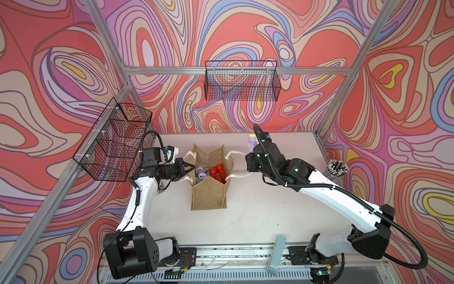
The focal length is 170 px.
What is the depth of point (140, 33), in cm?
79.3
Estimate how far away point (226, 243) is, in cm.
78.6
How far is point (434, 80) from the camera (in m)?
0.555
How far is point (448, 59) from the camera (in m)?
0.521
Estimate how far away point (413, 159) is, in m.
0.623
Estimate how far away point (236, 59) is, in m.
0.895
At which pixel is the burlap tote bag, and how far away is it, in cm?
(211, 193), 81.3 cm
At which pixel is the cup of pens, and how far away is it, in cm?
(337, 167), 86.4 cm
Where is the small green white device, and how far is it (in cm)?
(158, 191), 91.5 cm
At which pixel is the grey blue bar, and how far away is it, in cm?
(280, 239), 77.3 cm
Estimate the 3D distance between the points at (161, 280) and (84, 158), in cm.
56.1
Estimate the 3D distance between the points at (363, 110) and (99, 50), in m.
1.256
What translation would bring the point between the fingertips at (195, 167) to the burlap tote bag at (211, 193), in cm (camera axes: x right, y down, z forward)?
7.3, 12.7, 2.4
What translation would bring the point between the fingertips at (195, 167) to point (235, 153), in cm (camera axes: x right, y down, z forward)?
18.5, -6.5, 3.6
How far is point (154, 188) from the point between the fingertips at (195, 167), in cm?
25.2
